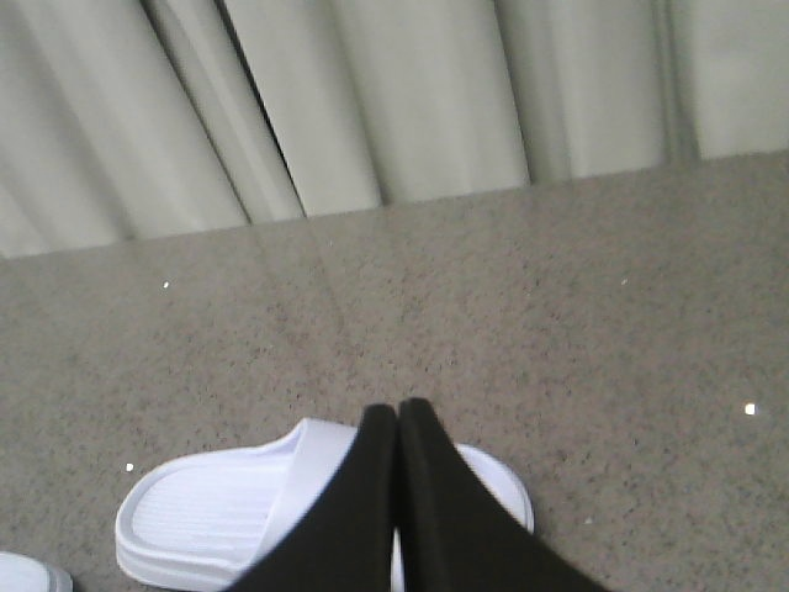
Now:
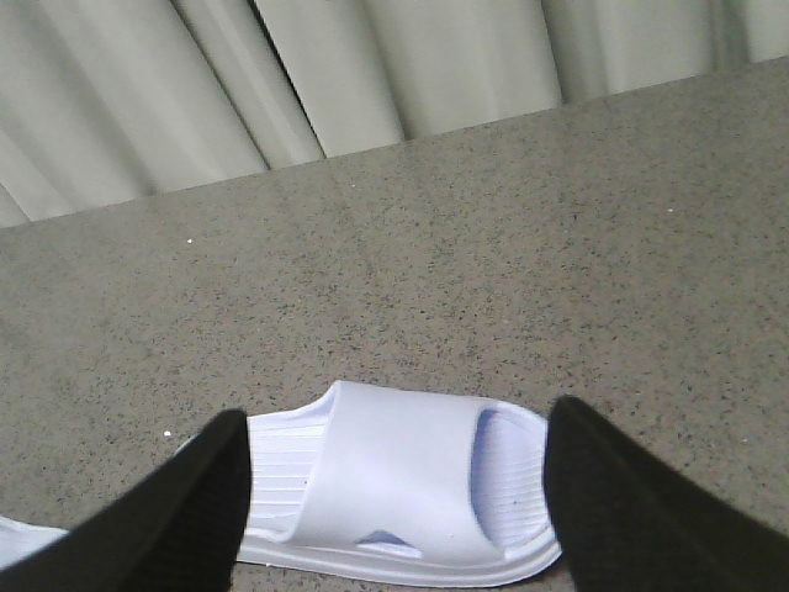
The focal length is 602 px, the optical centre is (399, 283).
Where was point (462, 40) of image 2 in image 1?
[442, 119]
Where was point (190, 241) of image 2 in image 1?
[166, 285]
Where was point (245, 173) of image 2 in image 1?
[227, 225]
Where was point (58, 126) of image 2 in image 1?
[48, 168]
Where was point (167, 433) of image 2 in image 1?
[129, 466]
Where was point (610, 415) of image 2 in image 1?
[563, 463]
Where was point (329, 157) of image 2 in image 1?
[309, 215]
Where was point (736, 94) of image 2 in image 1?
[685, 185]
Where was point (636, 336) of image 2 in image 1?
[589, 392]
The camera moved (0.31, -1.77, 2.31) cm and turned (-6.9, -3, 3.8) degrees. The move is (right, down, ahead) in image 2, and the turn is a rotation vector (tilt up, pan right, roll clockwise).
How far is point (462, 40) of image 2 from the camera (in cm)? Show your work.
Match in image 1: (442, 119)
Lens distortion: small
Corrected for the turn = (442, 119) rotated by (6.9, 3, -3.8) degrees = (462, 33)
Shift in y = 33 − 40 = -7 px, too small to triangulate
Estimated depth ≈ 59.3 cm
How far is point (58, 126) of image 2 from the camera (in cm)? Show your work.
Match in image 1: (48, 168)
Lens distortion: small
Corrected for the turn = (48, 168) rotated by (6.9, 3, -3.8) degrees = (71, 118)
Shift in x = 71 − 58 = 13 px
Pixels from centre = 71 − 399 = -328 px
Depth = (focal length × move right − pixels from centre × move ahead) / shift = (602 × 0.31 − (-328) × 2.31) / 13 = (186.62 − (-757.68)) / 13 = 944.3 / 13 = 72.6 cm
